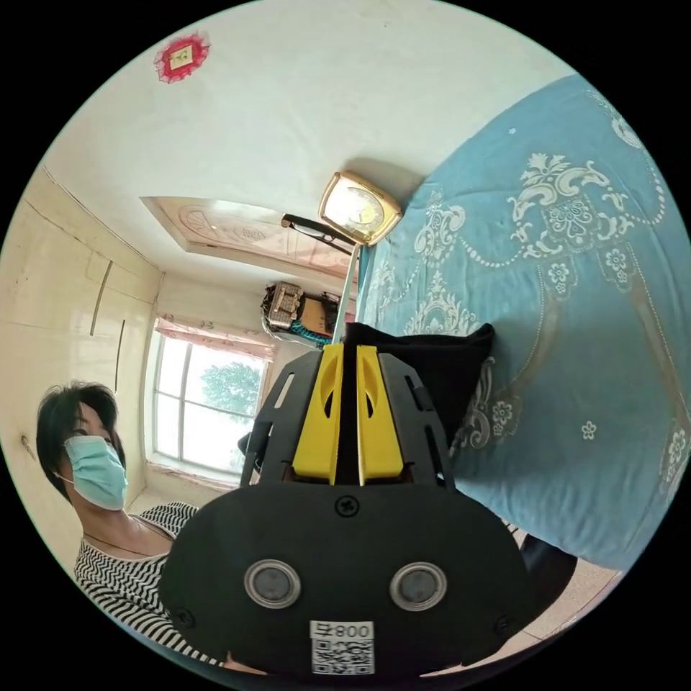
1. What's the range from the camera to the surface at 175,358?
Looks like 2.450 meters.
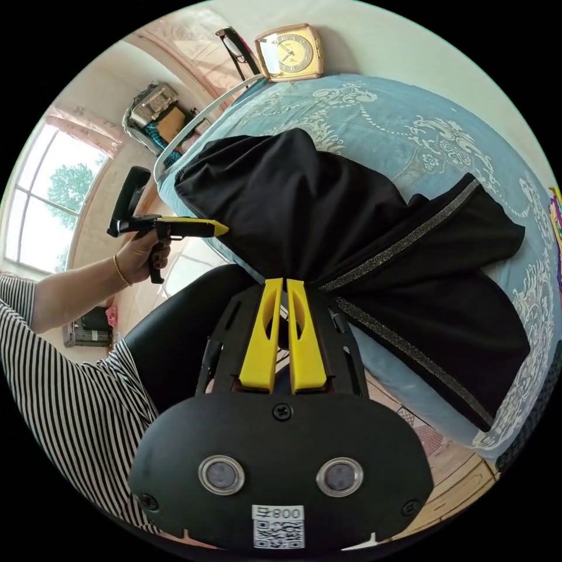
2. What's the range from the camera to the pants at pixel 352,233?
Looks like 0.178 meters.
